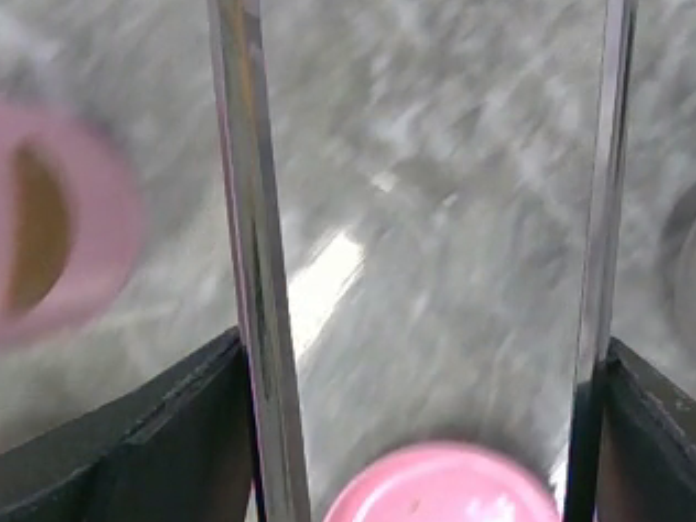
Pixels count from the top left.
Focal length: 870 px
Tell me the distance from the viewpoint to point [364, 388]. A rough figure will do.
About 0.38 m.
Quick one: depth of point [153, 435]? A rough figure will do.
About 0.10 m.
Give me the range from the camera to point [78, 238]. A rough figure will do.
About 0.33 m.
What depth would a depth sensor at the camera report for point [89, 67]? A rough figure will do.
About 0.39 m.
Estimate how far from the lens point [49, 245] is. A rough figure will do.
About 0.31 m.
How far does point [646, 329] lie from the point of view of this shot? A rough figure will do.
About 0.36 m.
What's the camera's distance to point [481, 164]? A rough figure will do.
About 0.37 m.
